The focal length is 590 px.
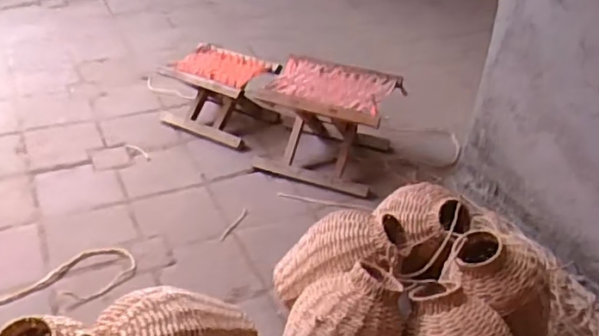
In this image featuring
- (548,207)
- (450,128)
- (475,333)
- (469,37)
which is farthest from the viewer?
(469,37)

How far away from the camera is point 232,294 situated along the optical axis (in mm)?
1200

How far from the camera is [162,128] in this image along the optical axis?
5.842 feet

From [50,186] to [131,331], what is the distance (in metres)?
0.924

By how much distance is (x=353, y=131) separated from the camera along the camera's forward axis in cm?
158.1

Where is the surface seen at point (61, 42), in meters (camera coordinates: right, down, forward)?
(-0.915, -0.483, 2.279)

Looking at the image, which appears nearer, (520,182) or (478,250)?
(478,250)

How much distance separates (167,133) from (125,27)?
2.843ft

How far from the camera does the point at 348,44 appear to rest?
2451 mm

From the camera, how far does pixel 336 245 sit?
1043 mm

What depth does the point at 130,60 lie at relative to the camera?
2.163m

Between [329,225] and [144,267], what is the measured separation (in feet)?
1.488

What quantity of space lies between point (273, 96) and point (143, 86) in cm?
68.6

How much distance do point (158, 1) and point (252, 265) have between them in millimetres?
1779

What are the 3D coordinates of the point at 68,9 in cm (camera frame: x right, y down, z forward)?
(-100.0, -68.4, 256.9)

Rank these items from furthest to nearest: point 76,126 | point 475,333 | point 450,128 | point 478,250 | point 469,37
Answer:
point 469,37 > point 450,128 > point 76,126 > point 478,250 > point 475,333

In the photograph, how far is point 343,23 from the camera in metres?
2.638

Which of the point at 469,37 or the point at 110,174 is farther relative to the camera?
the point at 469,37

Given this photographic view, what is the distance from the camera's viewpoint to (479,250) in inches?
44.27

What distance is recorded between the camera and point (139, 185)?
5.066 ft

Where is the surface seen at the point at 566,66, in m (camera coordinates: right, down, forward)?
(0.553, -0.210, 1.237)

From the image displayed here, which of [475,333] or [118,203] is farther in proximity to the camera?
[118,203]

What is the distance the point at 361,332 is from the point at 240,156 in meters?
0.902
